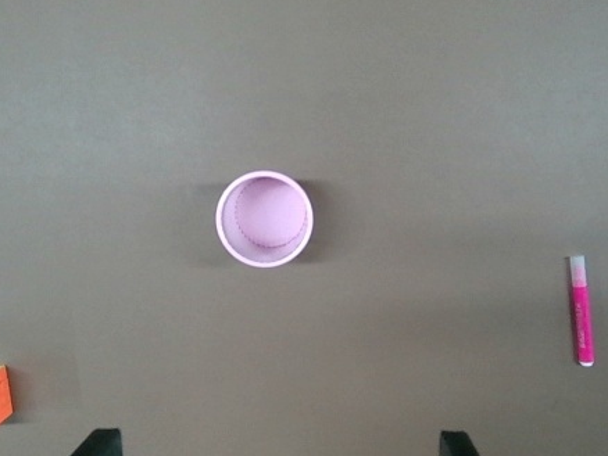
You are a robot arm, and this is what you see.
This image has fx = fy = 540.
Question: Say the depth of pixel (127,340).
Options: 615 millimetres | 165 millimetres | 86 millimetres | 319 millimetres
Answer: 615 millimetres

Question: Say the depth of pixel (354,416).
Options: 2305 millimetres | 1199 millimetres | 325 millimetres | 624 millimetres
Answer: 624 millimetres

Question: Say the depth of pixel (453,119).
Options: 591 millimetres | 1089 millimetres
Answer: 591 millimetres

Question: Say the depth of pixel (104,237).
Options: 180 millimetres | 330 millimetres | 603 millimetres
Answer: 603 millimetres

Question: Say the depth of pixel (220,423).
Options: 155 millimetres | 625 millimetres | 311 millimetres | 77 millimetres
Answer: 625 millimetres

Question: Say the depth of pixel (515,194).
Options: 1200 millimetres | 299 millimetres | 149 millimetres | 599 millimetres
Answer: 599 millimetres

